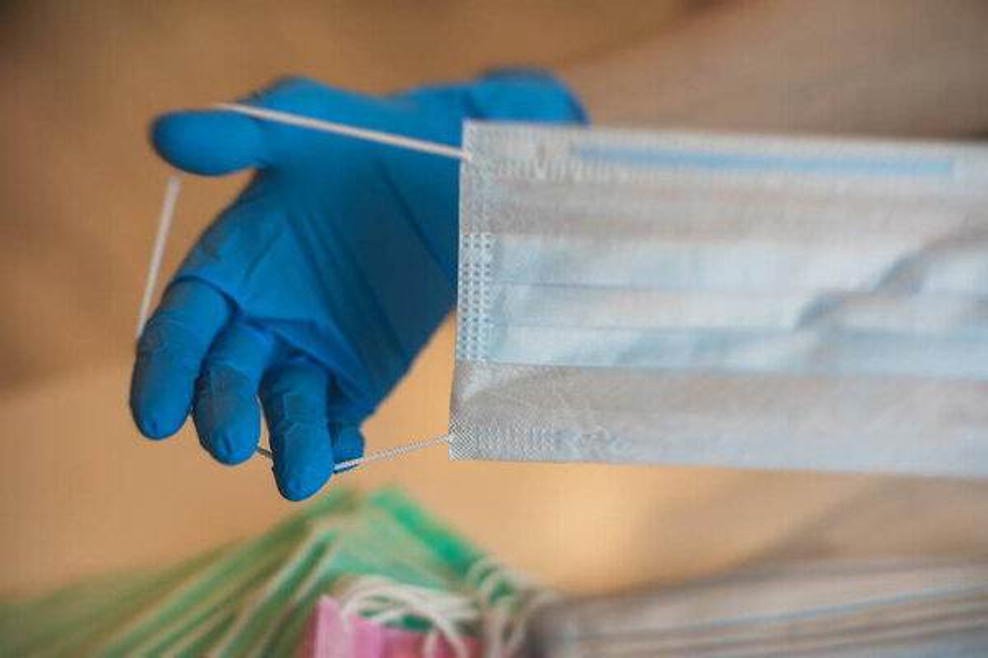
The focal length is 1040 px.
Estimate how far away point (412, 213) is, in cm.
33.6
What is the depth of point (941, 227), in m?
0.276
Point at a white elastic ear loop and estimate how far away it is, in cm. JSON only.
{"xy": [158, 247], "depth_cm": 29.8}
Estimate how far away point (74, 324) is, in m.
0.489
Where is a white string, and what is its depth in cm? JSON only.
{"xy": [346, 130], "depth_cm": 27.4}
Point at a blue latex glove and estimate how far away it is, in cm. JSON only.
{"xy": [315, 267], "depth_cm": 32.7}
